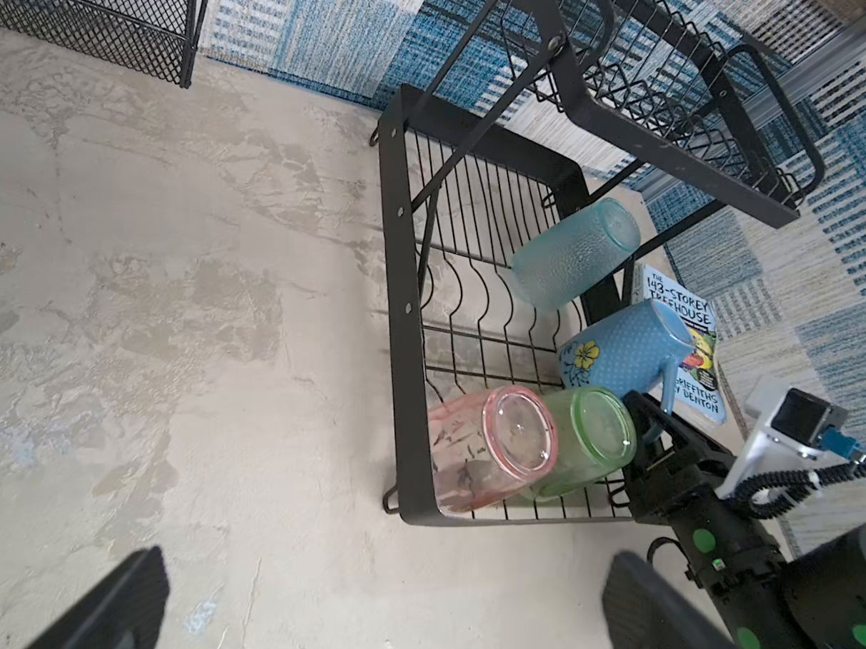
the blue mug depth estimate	17.5 inches
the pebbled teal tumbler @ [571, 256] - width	2.7 inches
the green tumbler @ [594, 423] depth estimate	14.7 inches
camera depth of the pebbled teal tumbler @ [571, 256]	19.2 inches
